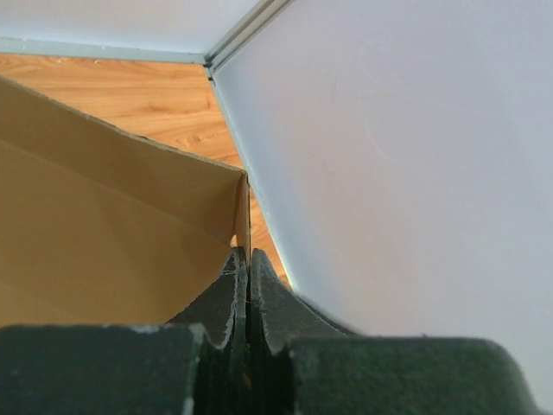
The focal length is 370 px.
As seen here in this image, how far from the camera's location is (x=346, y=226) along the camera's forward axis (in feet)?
2.307

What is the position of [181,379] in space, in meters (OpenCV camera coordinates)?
(-0.008, 0.014, 0.030)

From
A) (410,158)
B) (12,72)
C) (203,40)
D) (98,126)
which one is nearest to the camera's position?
(98,126)

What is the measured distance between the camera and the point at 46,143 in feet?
0.522

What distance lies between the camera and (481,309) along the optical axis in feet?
1.940

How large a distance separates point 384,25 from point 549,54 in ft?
0.717

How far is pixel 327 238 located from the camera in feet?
2.410

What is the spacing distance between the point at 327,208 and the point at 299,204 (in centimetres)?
6.4

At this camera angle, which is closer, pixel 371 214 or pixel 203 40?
pixel 371 214

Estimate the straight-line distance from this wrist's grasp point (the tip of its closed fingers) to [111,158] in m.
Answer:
0.071

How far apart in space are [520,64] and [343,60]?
0.251m

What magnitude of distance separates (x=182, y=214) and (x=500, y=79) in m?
0.513

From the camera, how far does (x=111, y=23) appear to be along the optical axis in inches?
22.00

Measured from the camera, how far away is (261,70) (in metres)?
0.737

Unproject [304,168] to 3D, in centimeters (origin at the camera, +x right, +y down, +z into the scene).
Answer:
(5.3, -7.6, 72.9)

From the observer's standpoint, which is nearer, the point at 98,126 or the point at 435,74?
the point at 98,126

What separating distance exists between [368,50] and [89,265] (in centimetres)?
54.7

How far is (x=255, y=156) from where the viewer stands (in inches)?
30.96

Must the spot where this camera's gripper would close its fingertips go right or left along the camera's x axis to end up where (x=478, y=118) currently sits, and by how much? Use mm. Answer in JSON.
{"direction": "right", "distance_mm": 291}

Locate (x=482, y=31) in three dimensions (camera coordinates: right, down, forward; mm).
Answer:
(271, -232, 509)

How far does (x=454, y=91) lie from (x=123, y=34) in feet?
1.703

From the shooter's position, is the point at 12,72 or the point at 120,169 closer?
the point at 120,169

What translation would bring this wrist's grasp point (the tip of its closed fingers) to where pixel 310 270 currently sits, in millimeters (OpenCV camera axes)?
(80, 110, 626)

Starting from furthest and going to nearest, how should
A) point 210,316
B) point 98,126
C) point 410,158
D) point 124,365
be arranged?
point 410,158
point 98,126
point 210,316
point 124,365

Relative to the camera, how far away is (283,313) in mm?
84

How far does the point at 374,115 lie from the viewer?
2.042 feet

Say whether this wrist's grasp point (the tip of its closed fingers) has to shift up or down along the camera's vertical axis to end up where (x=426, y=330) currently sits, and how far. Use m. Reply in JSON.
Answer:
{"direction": "down", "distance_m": 0.193}
